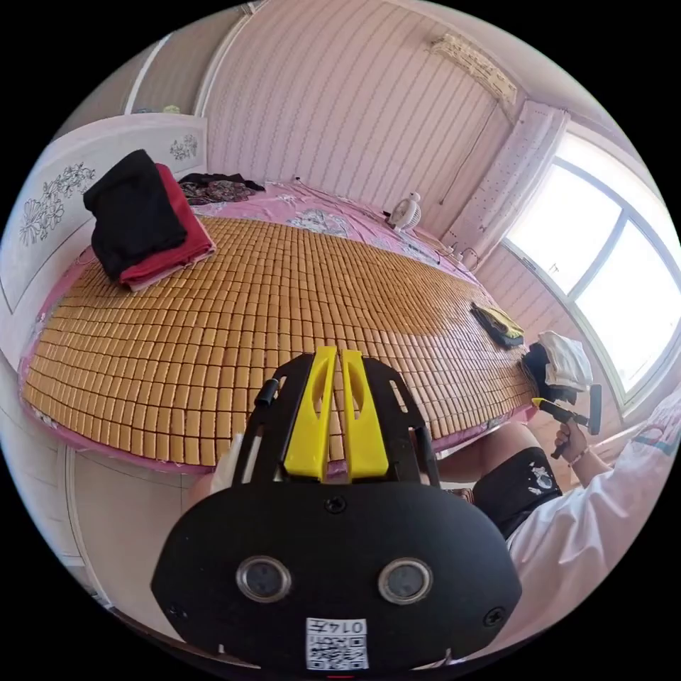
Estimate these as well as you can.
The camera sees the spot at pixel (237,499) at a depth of 4 cm.
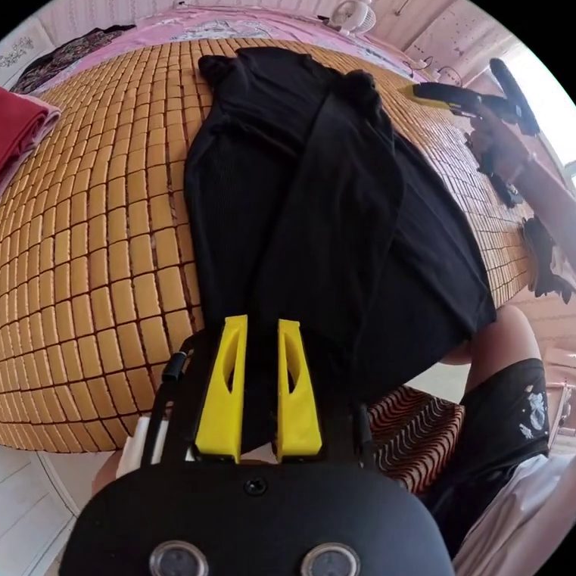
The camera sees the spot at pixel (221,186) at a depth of 19 cm.
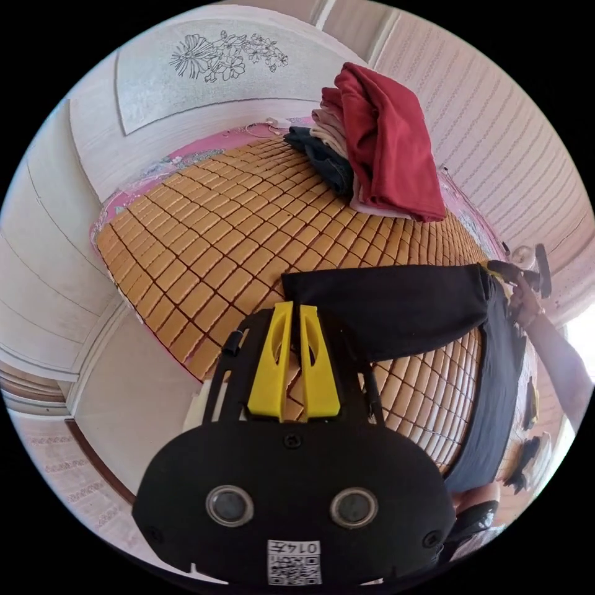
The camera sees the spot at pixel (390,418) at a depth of 16 cm.
